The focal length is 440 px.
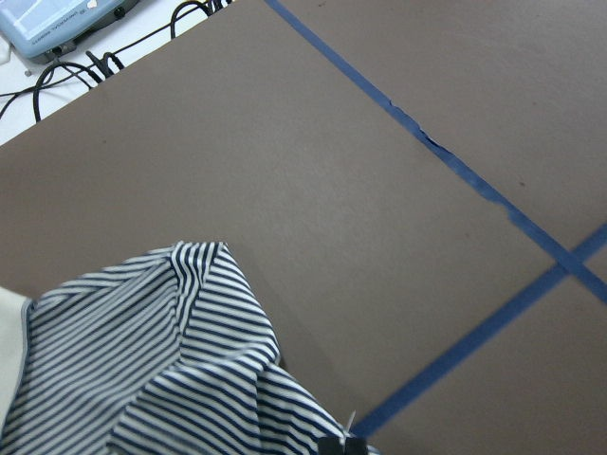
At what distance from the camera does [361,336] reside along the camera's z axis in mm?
276

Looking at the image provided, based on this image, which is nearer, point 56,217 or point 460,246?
point 460,246

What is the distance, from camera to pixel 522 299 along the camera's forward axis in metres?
0.268

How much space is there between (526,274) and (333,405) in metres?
0.145

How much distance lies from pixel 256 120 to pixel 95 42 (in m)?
0.429

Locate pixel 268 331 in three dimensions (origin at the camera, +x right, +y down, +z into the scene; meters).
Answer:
(-0.023, 0.066, 0.276)

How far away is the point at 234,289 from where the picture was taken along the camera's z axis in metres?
0.292

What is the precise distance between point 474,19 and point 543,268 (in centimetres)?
23.9

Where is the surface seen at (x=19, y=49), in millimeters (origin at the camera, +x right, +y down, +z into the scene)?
(-428, -265, 654)

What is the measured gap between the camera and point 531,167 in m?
0.309

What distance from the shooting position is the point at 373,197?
323 millimetres

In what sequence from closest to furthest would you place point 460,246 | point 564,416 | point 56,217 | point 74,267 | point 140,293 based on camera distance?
point 564,416
point 460,246
point 140,293
point 74,267
point 56,217

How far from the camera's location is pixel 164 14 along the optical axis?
2.144ft

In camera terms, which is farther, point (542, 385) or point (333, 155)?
point (333, 155)

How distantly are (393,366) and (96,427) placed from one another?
192mm

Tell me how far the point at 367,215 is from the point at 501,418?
0.150 meters

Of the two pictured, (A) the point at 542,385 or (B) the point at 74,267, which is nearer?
(A) the point at 542,385

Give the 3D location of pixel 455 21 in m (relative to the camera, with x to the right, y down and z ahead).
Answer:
(0.135, -0.183, 0.392)

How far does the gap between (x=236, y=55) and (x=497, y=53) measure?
0.236 metres

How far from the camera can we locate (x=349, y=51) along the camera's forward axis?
0.400 m

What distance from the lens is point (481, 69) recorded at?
0.359 metres

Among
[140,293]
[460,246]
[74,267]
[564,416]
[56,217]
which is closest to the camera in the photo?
[564,416]

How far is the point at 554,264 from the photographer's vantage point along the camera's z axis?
0.898ft
